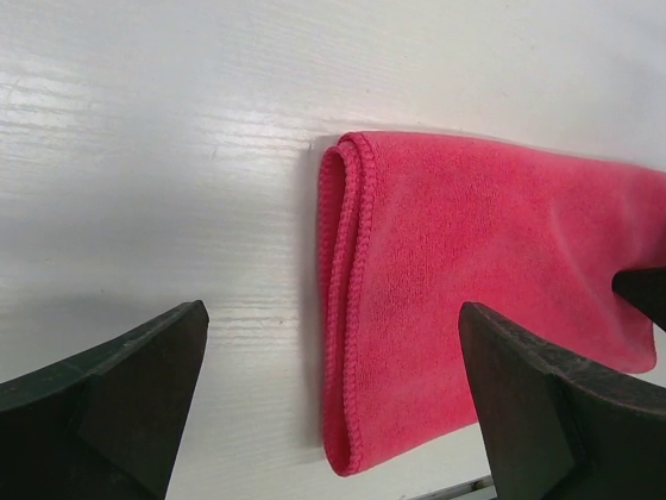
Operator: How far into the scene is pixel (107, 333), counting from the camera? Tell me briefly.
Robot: Depth: 17.5 centimeters.
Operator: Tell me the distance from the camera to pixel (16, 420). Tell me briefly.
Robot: Around 6.7 centimeters.
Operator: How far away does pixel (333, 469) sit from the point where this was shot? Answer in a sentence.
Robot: I'd estimate 21.6 centimeters.
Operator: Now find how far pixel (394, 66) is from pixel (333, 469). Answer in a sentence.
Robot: The distance is about 19.3 centimeters.
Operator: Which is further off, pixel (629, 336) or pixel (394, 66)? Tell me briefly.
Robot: Looks like pixel (629, 336).
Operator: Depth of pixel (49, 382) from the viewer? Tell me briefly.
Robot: About 8.5 centimeters from the camera.
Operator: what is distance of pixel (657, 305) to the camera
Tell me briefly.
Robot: Looks like 29.6 centimeters.
